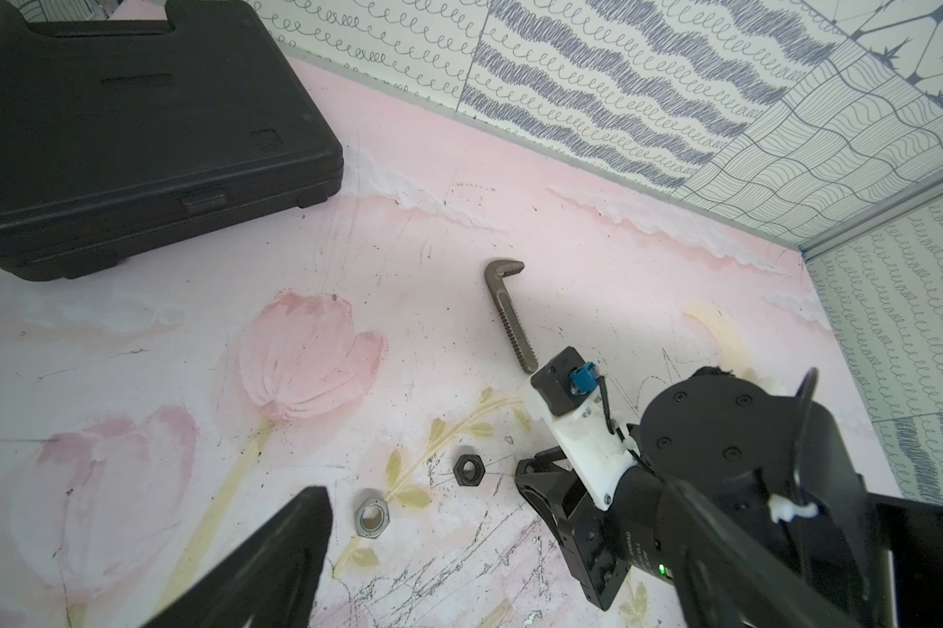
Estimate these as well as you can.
range to the black case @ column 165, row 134 from gripper tips = 0.38 metres.
